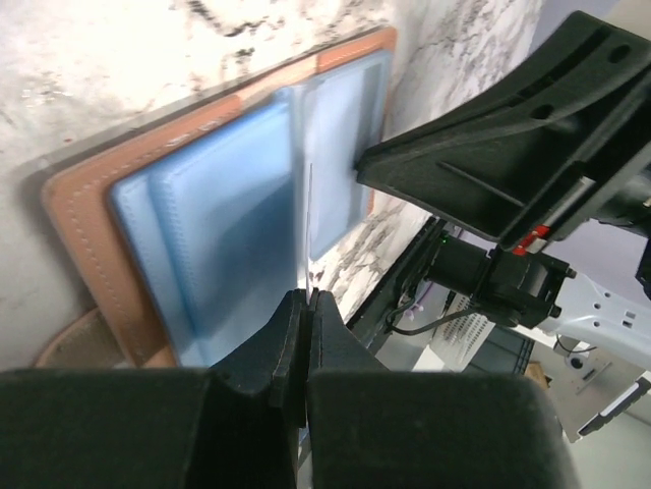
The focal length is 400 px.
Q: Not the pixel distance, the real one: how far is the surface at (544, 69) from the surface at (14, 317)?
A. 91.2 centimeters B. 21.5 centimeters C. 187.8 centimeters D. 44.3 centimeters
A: B. 21.5 centimeters
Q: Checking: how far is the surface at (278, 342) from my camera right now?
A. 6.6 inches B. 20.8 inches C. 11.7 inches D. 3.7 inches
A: D. 3.7 inches
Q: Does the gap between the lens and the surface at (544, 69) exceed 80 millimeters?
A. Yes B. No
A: A. Yes
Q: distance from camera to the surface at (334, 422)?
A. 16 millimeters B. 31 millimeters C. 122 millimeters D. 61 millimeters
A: B. 31 millimeters
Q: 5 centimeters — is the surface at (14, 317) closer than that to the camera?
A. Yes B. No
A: B. No
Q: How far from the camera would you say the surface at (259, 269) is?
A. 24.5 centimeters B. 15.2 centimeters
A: B. 15.2 centimeters
